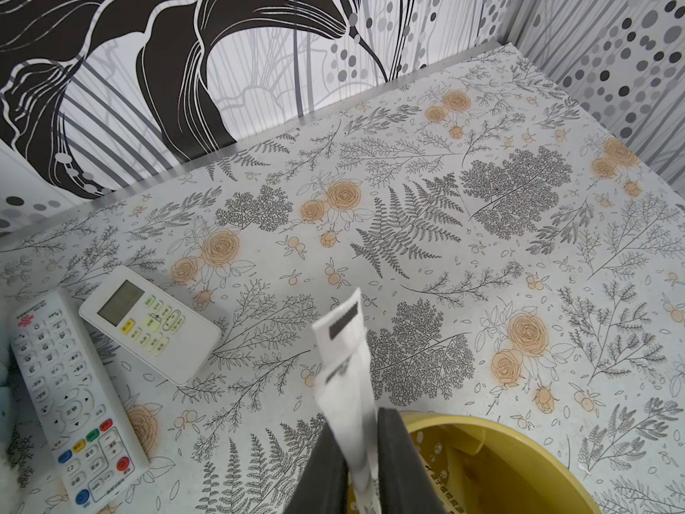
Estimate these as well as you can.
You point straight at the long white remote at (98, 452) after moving 8 inches to the left and 5 inches down.
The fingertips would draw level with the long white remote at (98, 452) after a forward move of 3 inches.
